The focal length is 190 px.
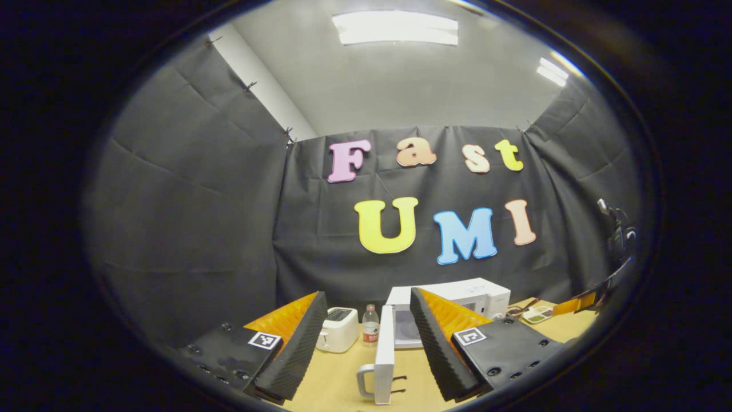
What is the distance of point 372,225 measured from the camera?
100.2 centimetres

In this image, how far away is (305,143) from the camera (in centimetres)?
135.2

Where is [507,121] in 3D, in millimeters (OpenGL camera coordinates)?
(2160, 1516, -1879)

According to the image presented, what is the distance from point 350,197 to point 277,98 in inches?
81.66

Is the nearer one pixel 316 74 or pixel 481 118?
pixel 316 74

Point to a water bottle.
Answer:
(370, 326)

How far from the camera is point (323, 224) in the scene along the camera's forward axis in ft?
3.403

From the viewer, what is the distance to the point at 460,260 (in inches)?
34.52

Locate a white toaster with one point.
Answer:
(339, 329)

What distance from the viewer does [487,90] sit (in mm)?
1519

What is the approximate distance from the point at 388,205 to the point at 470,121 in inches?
92.16

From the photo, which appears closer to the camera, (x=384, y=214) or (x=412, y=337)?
(x=412, y=337)

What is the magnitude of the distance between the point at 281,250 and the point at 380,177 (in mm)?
794

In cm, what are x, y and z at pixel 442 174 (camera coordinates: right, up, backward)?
(46.9, 24.2, -105.9)

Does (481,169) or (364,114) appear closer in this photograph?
(481,169)

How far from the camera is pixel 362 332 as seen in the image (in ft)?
2.342

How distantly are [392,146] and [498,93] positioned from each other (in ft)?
6.703

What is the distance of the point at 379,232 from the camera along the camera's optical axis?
0.981 metres

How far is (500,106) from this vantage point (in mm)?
1666
